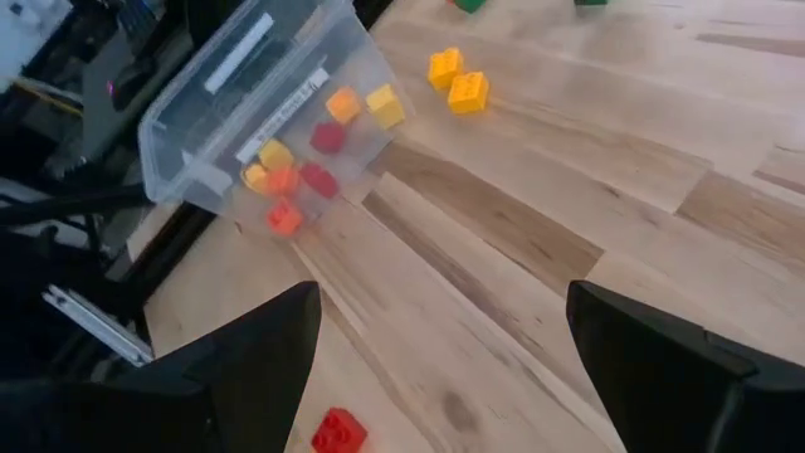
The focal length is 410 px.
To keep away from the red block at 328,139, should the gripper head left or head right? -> right
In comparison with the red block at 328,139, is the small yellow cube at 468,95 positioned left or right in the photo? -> right
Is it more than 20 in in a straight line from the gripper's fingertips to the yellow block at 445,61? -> no
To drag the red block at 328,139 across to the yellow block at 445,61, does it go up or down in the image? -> up
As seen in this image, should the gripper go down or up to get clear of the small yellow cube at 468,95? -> down
